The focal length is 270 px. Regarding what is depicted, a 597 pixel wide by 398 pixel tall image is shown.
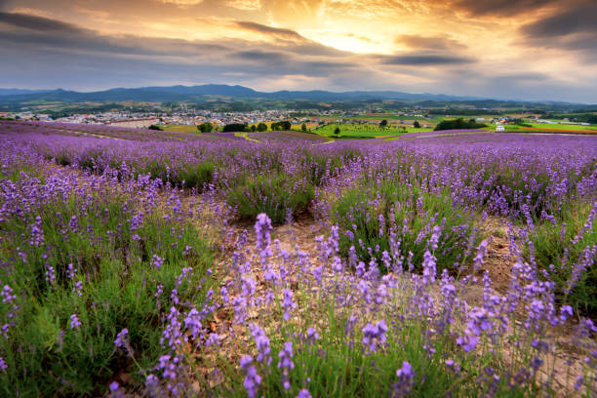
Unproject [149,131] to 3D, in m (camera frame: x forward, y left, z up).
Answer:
(23.48, 12.73, 5.80)

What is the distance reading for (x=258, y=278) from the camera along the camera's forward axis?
3068mm

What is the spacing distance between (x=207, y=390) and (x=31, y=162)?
6.85 metres

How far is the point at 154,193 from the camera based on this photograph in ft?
11.2

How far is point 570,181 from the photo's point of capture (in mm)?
4516

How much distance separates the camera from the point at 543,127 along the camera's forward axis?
95.6ft

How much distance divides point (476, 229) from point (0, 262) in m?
4.58

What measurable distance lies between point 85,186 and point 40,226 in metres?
1.35

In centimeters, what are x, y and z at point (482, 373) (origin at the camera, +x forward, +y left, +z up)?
(145, -97, -92)

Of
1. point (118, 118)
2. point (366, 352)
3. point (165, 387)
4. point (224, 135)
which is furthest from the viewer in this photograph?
point (118, 118)

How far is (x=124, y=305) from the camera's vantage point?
81.5 inches

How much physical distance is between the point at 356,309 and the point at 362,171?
3.20 m

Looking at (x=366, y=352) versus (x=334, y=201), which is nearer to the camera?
(x=366, y=352)

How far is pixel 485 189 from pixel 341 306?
4.54 meters

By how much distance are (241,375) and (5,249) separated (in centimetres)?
273

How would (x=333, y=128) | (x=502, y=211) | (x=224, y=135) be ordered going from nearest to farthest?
(x=502, y=211), (x=224, y=135), (x=333, y=128)

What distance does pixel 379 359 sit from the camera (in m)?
1.45

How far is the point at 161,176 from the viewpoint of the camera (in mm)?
6215

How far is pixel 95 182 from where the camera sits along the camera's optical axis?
148 inches

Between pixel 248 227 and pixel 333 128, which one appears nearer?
pixel 248 227

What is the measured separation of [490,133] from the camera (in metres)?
20.5

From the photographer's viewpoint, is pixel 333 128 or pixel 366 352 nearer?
pixel 366 352

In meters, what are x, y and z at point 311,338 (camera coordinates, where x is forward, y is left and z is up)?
(1.38, -0.07, -0.70)
